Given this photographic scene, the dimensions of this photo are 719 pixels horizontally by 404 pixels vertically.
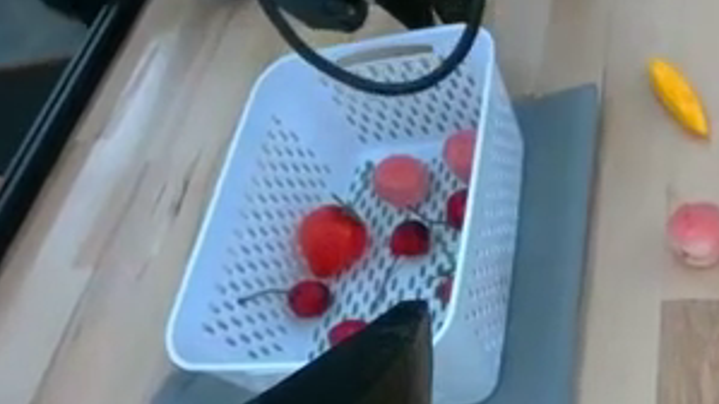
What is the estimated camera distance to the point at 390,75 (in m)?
0.46

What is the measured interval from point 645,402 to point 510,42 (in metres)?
0.27

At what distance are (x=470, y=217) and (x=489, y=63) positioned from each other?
9.1 cm

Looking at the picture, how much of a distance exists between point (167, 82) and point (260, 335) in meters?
0.31

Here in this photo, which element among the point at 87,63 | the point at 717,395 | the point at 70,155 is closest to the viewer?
the point at 717,395

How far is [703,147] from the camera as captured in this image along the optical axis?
0.41m

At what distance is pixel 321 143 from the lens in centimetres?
50.6

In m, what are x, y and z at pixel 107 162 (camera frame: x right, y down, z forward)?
(-0.190, -0.031, 0.653)

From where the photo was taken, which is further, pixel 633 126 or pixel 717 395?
pixel 633 126

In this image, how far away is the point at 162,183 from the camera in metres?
0.61

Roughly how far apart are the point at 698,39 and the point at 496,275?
0.673 feet

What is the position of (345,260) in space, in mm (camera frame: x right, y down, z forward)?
(-6, 34, 459)

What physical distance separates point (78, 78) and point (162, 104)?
0.344 feet

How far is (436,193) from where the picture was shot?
0.47 meters

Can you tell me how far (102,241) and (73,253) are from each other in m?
0.02

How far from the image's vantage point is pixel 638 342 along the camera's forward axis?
1.202ft

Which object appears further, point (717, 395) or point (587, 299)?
point (587, 299)

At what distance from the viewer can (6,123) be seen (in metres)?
2.58

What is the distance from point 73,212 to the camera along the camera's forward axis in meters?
0.64

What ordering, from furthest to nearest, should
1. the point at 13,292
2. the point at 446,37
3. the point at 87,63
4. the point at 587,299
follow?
the point at 87,63, the point at 13,292, the point at 446,37, the point at 587,299

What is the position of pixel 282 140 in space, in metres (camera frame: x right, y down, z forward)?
(-0.043, -0.036, 0.480)

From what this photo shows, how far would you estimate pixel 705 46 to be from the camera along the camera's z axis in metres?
0.44

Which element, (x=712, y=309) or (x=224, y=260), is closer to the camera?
(x=712, y=309)
